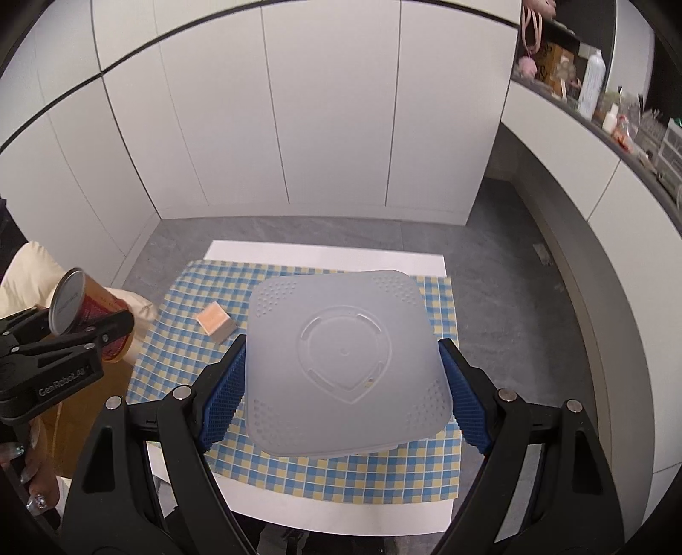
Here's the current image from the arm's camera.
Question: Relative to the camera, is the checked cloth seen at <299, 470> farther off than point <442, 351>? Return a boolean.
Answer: True

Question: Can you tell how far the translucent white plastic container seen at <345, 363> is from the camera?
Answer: Looks like 10.8 centimetres.

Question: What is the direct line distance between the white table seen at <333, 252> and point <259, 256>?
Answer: Looks like 16.7 centimetres.

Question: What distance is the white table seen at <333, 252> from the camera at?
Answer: 58.0 centimetres.

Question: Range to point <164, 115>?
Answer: 85.2 centimetres, roughly.

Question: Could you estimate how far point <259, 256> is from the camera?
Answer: Looks like 57.8 centimetres.

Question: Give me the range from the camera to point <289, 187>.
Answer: 120.9 centimetres or so.

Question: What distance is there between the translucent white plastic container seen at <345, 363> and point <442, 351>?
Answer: About 4.3 centimetres apart.

